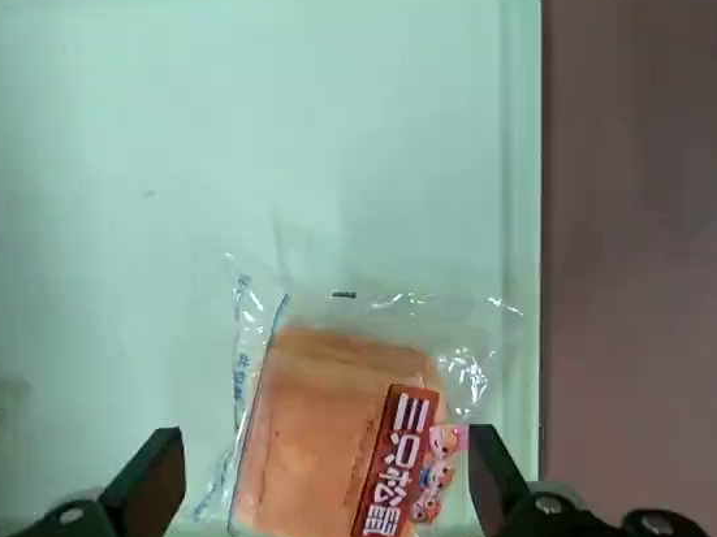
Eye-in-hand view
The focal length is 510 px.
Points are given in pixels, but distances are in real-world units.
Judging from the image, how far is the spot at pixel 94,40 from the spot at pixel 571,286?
Around 23.3 centimetres, point to point.
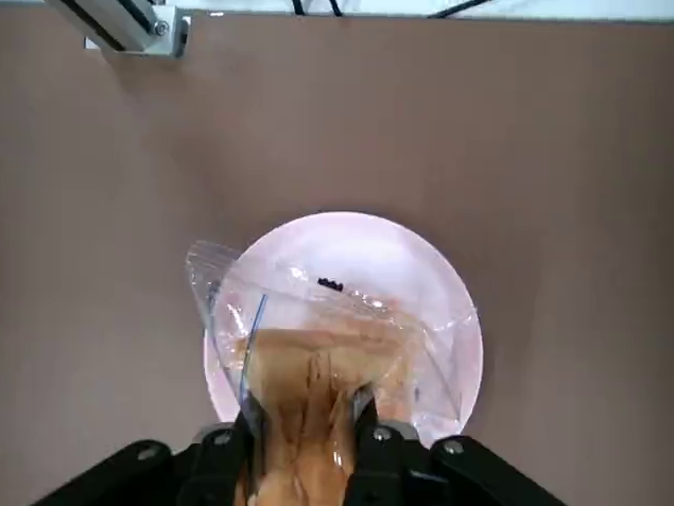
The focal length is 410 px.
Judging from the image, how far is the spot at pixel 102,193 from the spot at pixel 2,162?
Around 9.2 centimetres, point to point.
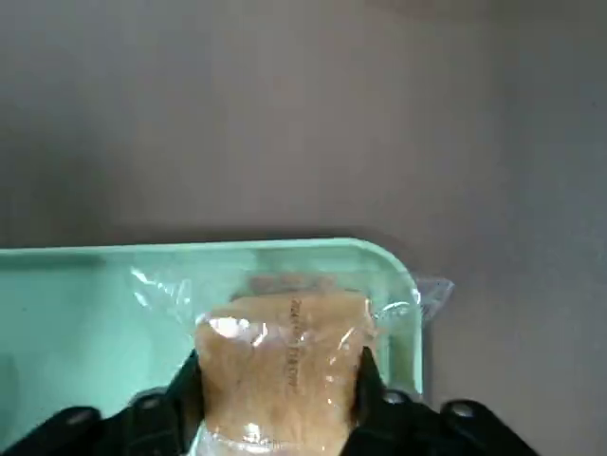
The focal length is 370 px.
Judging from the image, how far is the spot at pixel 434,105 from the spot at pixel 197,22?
Around 11.8 centimetres, point to point.
